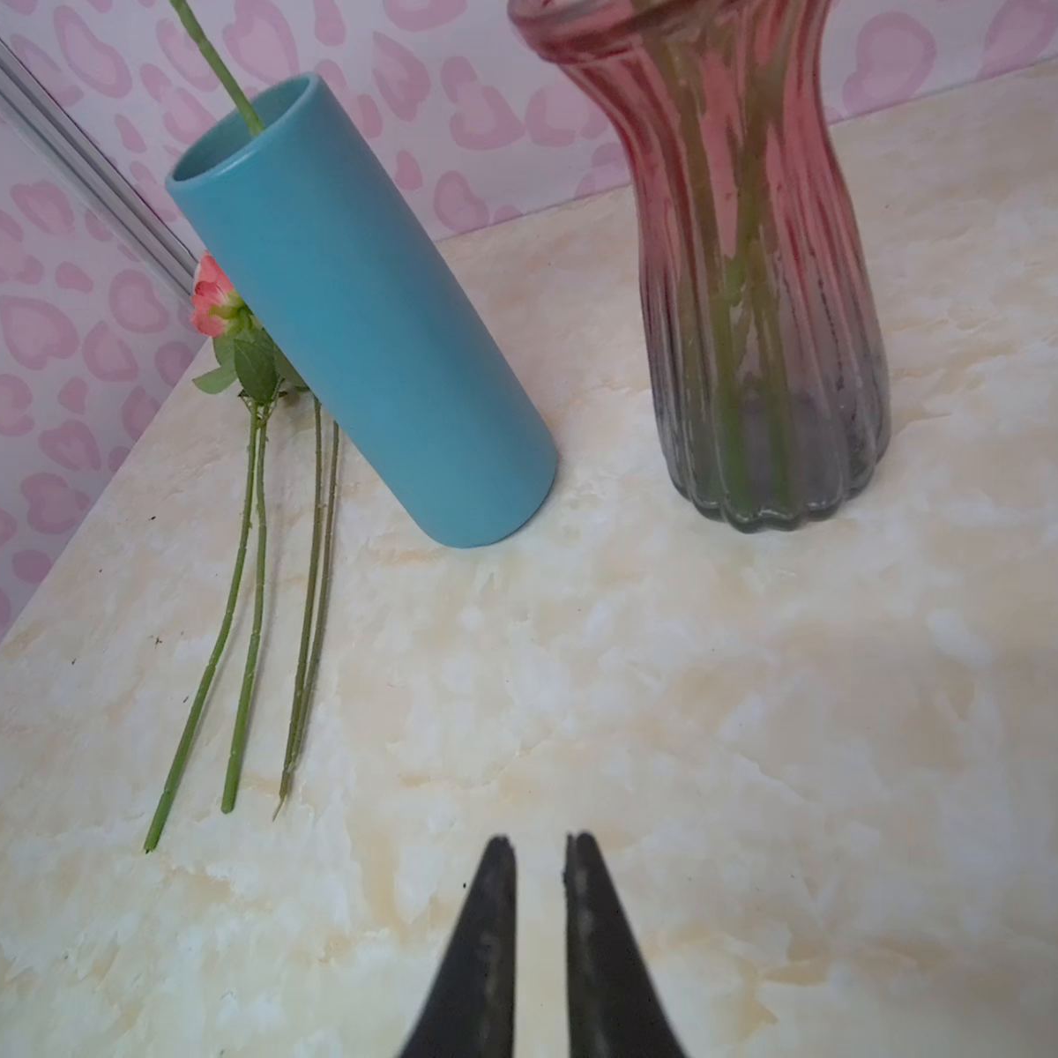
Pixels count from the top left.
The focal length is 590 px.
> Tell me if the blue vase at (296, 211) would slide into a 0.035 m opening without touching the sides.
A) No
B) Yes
A) No
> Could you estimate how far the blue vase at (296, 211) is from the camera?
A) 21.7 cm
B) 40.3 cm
A) 21.7 cm
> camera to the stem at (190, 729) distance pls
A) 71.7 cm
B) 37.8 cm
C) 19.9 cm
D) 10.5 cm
B) 37.8 cm
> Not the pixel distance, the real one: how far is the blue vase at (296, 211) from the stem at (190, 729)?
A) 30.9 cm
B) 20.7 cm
A) 30.9 cm
